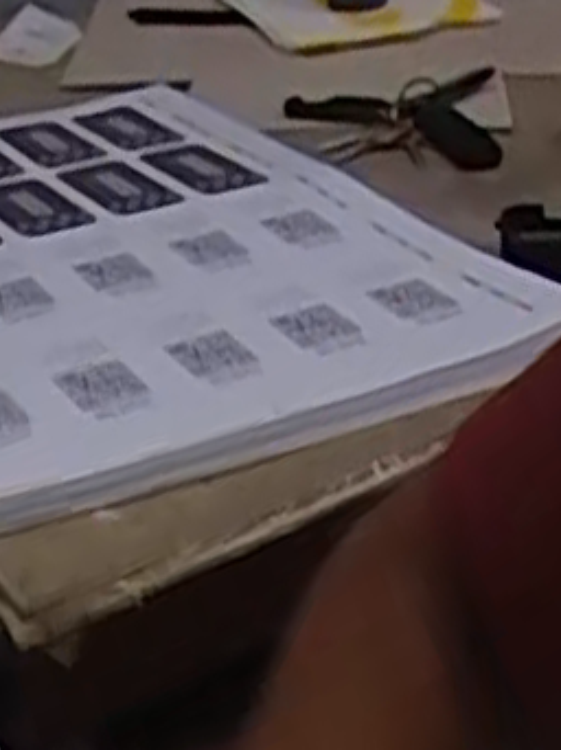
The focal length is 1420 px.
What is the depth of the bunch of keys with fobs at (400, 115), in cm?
91.5
